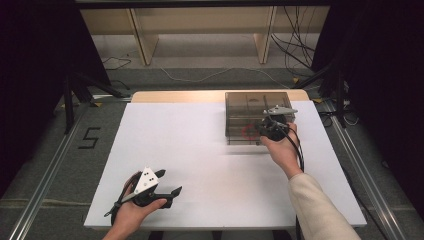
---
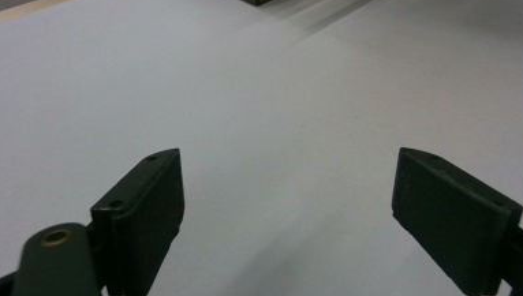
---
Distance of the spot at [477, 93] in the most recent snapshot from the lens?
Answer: 226 mm
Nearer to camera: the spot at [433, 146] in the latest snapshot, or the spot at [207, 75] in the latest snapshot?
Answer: the spot at [433, 146] in the latest snapshot
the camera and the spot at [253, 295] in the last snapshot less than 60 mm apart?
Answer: no
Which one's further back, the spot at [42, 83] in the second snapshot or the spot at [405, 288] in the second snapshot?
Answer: the spot at [42, 83] in the second snapshot
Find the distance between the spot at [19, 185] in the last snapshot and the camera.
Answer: 183 mm
